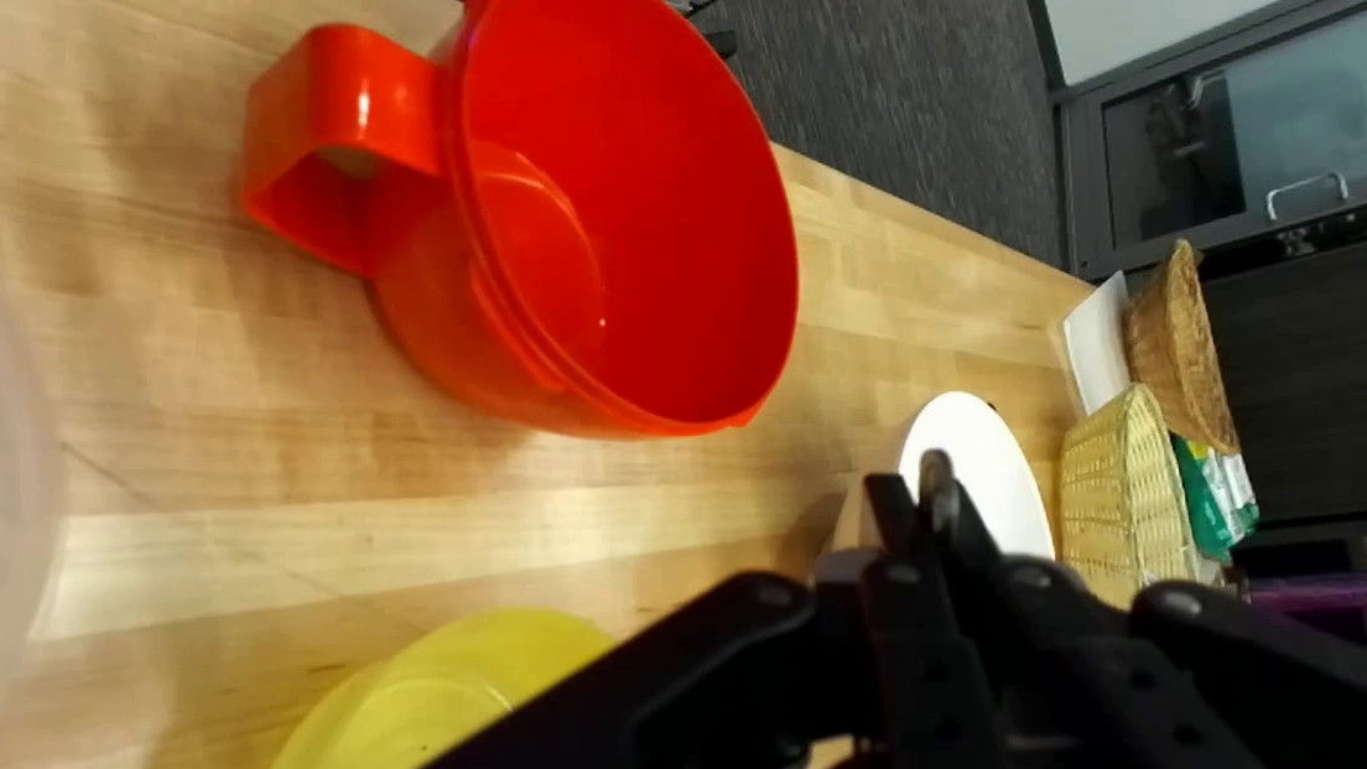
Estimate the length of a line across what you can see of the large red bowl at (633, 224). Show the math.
True span ≈ 16.7 cm
Edge pixels: (253, 219), (791, 219)
Apparent span = 791 - 253 = 538 px
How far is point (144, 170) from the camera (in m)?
0.23
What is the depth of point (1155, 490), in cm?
78.4
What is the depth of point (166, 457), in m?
0.22
